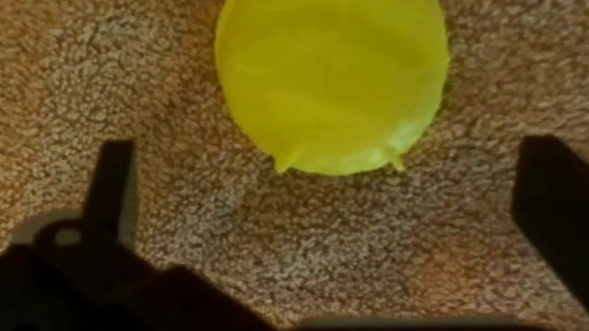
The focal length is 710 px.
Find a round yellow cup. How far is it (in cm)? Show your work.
Position in the image: (331, 53)
Endpoints: (214, 56), (450, 56)
Span in the image = 450 - 214 = 236 px
Actual span ≈ 5.9 cm
Distance = focal length * actual span / span in the image = 710 * 5.9 / 236 = 17.8 cm
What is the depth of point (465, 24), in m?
0.18
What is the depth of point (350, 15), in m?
0.17
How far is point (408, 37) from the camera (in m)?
0.17
